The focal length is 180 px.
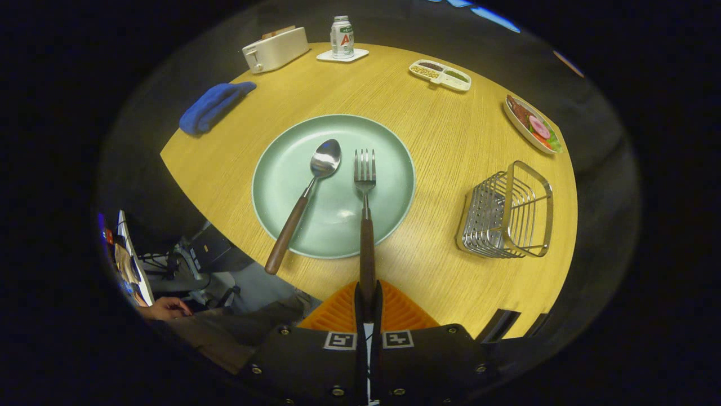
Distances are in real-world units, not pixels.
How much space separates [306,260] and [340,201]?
9.6 cm

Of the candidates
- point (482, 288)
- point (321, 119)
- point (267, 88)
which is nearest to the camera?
point (482, 288)

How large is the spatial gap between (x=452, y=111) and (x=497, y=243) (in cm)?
28.5

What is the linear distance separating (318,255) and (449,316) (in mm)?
198

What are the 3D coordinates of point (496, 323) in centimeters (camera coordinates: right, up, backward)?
(19.8, -19.7, -17.0)

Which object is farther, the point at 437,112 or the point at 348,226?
the point at 437,112

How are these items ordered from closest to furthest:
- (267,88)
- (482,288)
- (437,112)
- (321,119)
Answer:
(482,288) < (321,119) < (437,112) < (267,88)

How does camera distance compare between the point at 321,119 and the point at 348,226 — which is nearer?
the point at 348,226

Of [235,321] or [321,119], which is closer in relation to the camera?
[321,119]

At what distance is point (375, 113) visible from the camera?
0.278 meters

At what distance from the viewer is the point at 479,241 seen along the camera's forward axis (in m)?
0.176

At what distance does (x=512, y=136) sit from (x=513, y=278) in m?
0.329

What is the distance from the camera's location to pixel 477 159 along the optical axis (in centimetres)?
25.5

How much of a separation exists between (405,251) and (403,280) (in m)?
0.042

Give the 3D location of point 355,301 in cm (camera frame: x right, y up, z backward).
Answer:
(-0.7, -6.8, -10.7)

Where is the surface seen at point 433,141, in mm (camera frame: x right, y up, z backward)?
(108, 125, -262)

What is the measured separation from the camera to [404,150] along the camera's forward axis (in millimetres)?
225

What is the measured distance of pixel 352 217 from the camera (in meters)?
0.224

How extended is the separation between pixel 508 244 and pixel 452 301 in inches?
4.92

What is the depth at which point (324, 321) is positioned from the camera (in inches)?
3.29

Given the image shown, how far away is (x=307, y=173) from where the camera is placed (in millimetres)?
239

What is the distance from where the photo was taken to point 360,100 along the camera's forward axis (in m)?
0.288

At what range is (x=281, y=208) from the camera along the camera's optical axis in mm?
225
